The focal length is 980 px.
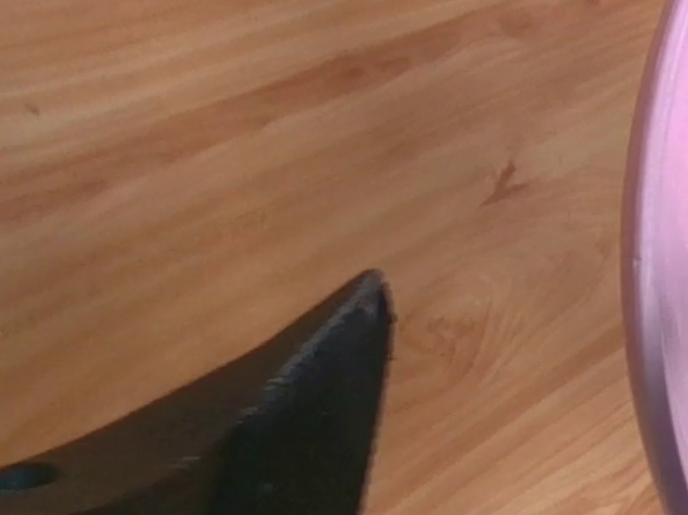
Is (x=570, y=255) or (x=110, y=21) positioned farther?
(x=570, y=255)

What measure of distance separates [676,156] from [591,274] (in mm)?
254

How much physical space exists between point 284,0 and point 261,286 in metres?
0.107

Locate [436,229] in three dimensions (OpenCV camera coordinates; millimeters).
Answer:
(35, -10, 366)

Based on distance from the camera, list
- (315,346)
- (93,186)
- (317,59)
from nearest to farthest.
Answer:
(315,346) → (93,186) → (317,59)

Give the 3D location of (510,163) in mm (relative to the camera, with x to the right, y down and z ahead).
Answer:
(67, -37, 388)

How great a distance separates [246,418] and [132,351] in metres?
0.225

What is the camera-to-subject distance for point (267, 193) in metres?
0.342

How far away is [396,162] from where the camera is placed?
366mm

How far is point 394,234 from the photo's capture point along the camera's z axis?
1.175 ft

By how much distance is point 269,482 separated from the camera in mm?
95

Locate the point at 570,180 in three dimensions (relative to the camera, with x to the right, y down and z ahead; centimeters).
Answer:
(9.4, -3.2, 39.9)

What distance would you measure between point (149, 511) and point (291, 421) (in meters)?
0.031

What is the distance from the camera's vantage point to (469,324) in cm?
36.3

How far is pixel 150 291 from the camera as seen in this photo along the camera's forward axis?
0.319 metres

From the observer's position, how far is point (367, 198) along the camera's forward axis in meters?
0.358

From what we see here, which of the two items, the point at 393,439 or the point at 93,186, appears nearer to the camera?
the point at 93,186

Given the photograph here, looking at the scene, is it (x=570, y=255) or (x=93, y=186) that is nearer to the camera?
(x=93, y=186)

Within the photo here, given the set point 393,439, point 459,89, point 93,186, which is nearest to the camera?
point 93,186

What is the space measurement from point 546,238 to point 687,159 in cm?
24.3

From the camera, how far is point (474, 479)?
1.144ft

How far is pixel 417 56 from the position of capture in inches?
15.01

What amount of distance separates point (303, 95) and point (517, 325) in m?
0.117
